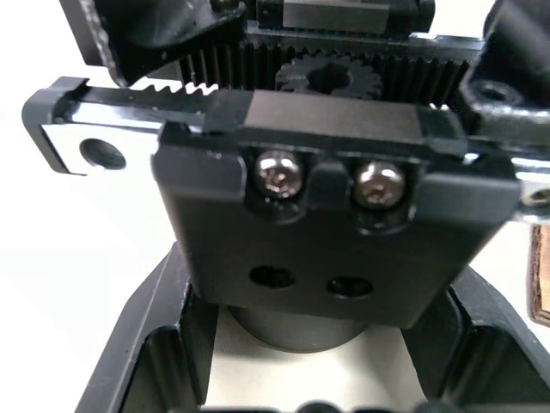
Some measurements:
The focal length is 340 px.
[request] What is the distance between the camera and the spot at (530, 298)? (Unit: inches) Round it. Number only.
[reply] 4
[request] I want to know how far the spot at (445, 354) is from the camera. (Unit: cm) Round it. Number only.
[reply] 6
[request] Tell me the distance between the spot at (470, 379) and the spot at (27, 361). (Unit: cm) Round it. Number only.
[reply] 10
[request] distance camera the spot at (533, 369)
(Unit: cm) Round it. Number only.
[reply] 5
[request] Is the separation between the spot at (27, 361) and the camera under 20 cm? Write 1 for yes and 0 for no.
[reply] 1
